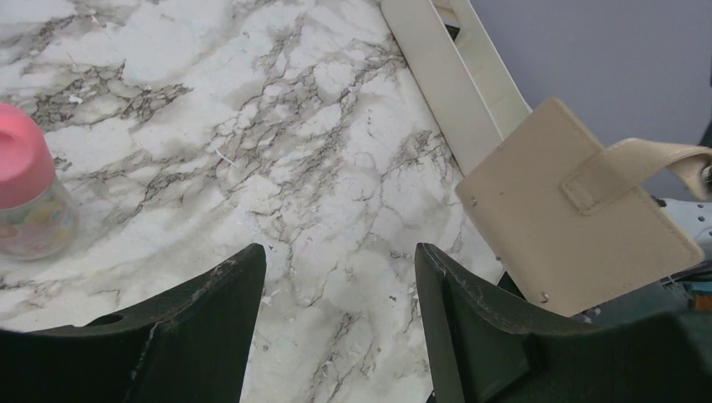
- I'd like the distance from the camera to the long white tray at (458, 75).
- Somewhere near 46.8 centimetres.
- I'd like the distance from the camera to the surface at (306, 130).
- Somewhere near 39.5 centimetres.
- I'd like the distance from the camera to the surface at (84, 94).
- Somewhere near 29.2 centimetres.
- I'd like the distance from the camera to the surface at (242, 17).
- Somewhere near 40.8 centimetres.
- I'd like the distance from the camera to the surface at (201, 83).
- Somewhere near 35.0 centimetres.
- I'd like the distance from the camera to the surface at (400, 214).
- Somewhere near 42.1 centimetres.
